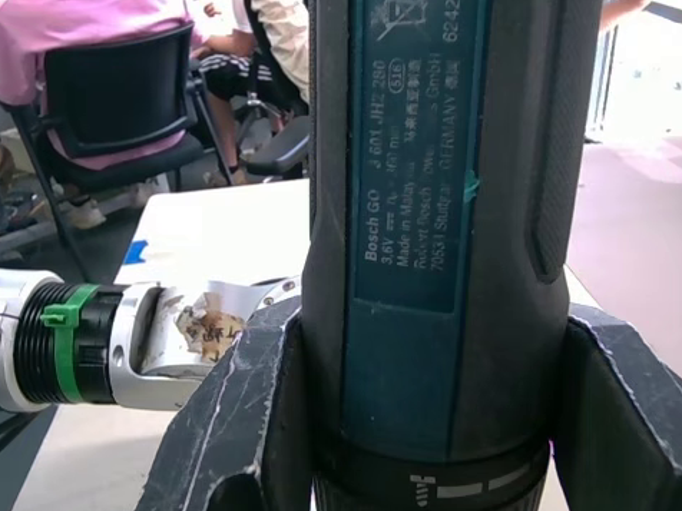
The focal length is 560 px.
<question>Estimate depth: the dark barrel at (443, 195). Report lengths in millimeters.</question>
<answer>roughly 62 mm</answer>
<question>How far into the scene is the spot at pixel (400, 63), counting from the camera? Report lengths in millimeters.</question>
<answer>roughly 60 mm</answer>
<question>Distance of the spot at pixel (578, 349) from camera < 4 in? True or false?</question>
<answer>true</answer>
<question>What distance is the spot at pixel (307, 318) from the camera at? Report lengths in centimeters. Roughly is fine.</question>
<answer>roughly 8 cm</answer>
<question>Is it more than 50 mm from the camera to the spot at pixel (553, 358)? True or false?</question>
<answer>true</answer>
